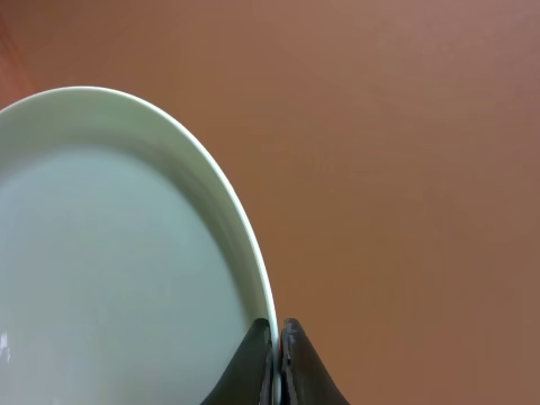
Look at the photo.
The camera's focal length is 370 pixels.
Prompt: For this image, is the camera closer to the spot at x=387, y=188 or not, when compared with the spot at x=289, y=348?
A: Yes
B: No
Response: B

Prompt: What's the camera depth reading for the spot at x=341, y=36?
A: 31 inches
B: 15 inches
C: 7 inches
Response: B

Prompt: What's the distance to the spot at x=395, y=380 from the camera position?
A: 10 inches
B: 15 inches
Response: B

